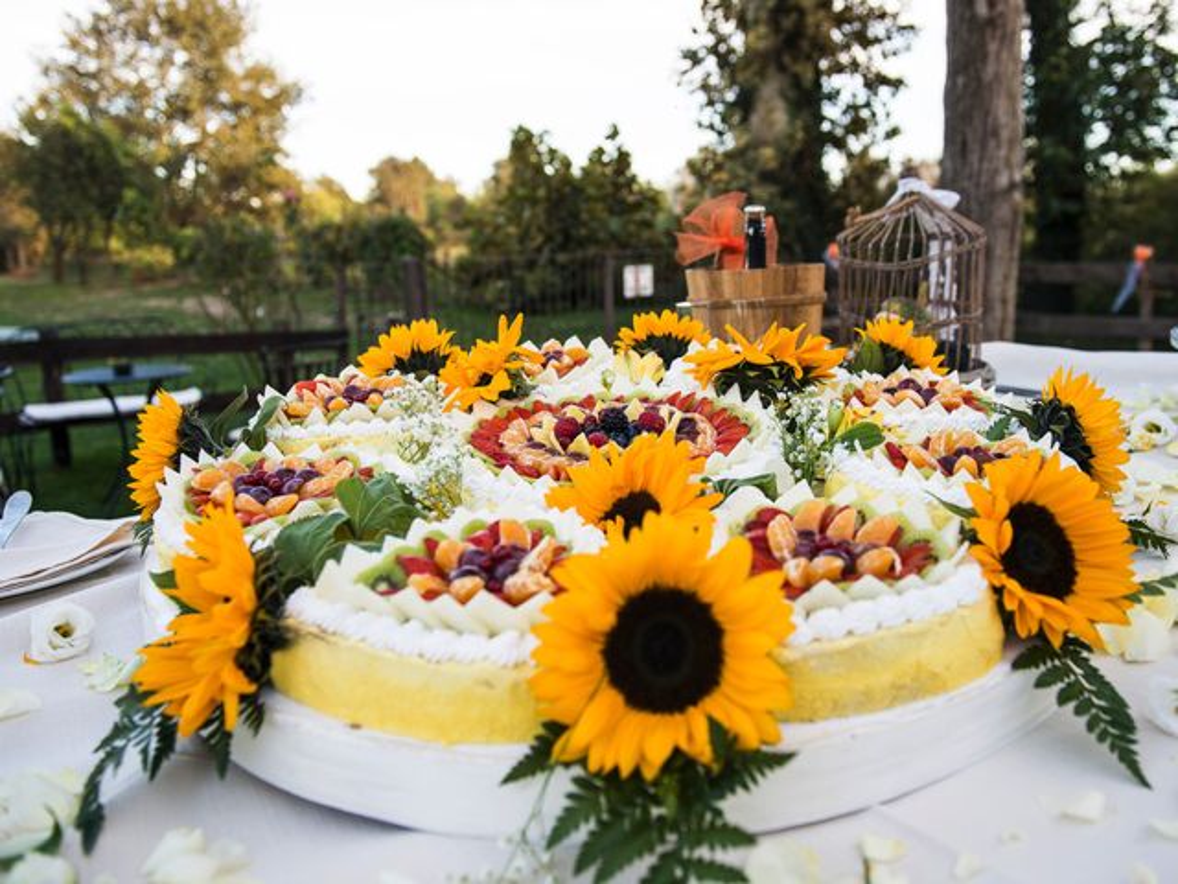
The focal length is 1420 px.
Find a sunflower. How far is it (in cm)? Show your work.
Position in the image: (661, 649)
Edges: (547, 715), (779, 581)
Size in the image = sqrt((779 - 547)**2 + (715 - 581)**2) = 268 px
True size ~ 16.7 cm
Distance from the camera = focal length * true size / size in the image = 1420 * 16.7 / 268 = 88.5 cm
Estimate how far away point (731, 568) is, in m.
0.88
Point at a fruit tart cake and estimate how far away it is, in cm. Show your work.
Position in the image: (431, 628)
Edges: (288, 695), (600, 540)
Size in the image = sqrt((600 - 288)**2 + (695 - 540)**2) = 348 px
True size ~ 23.6 cm
Distance from the camera = focal length * true size / size in the image = 1420 * 23.6 / 348 = 96.3 cm
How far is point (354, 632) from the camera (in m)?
0.96
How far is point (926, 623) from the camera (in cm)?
96.7
